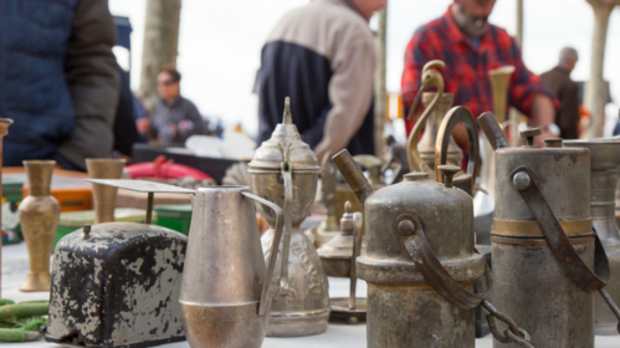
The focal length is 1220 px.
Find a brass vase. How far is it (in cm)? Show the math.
Pixel: (39, 224)
Edges: (37, 290), (40, 160)
Size in pixels = sqrt((40 - 37)^2 + (290 - 160)^2) = 130 px
Actual size ≈ 15.8 cm
Depth = focal length * actual size / size in pixels = 1220 * 15.8 / 130 = 148.3 cm
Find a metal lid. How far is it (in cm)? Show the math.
Pixel: (285, 149)
Edges: (251, 173), (300, 138)
Size in pixels = sqrt((300 - 251)^2 + (173 - 138)^2) = 60 px
Actual size ≈ 6.4 cm
Depth = focal length * actual size / size in pixels = 1220 * 6.4 / 60 = 130.1 cm
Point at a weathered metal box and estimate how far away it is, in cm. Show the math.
Pixel: (117, 288)
Edges: (46, 332), (185, 245)
Size in pixels = sqrt((185 - 46)^2 + (332 - 245)^2) = 164 px
Actual size ≈ 16.2 cm
Depth = focal length * actual size / size in pixels = 1220 * 16.2 / 164 = 120.5 cm
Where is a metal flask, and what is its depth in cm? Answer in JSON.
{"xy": [533, 247], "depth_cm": 120.2}
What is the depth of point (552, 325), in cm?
119.9
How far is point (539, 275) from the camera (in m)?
1.201
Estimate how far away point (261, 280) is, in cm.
117.8
